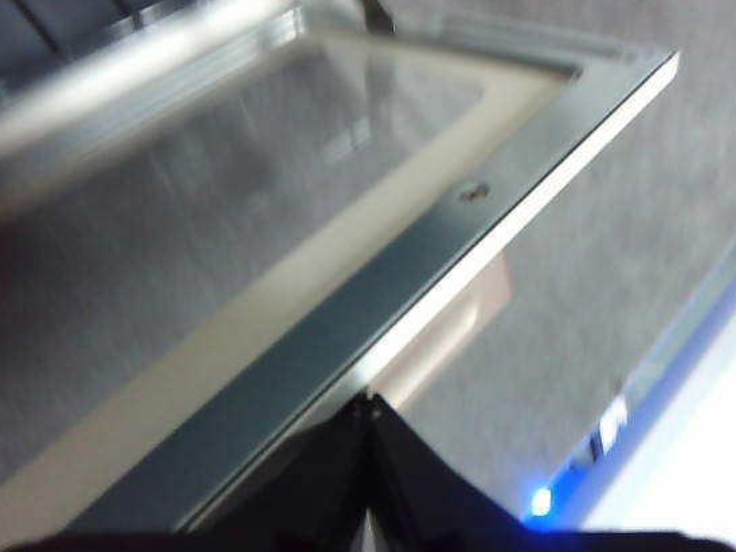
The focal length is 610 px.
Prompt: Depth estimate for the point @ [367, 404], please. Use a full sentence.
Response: The point @ [367, 404] has a depth from the camera of 12.2 centimetres.

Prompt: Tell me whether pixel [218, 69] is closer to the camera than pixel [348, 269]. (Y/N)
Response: N.

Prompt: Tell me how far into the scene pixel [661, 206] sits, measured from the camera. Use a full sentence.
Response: Pixel [661, 206] has a depth from the camera of 40.0 centimetres.

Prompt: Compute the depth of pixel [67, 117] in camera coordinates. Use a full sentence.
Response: Pixel [67, 117] has a depth from the camera of 27.2 centimetres.

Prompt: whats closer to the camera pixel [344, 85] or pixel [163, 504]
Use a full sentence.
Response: Pixel [344, 85] and pixel [163, 504] differ in depth, and the closer of them is pixel [163, 504].

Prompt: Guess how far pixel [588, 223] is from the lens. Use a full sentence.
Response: The distance between the lens and pixel [588, 223] is 37.2 centimetres.

